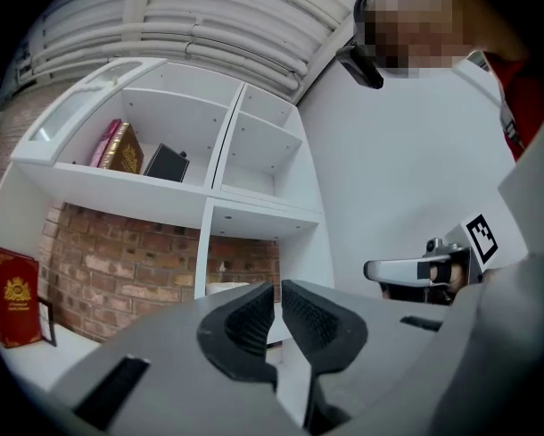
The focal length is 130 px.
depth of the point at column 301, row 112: 117 centimetres
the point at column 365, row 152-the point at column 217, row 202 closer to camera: the point at column 217, row 202
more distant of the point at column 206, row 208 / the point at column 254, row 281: the point at column 254, row 281
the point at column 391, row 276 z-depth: 12 centimetres
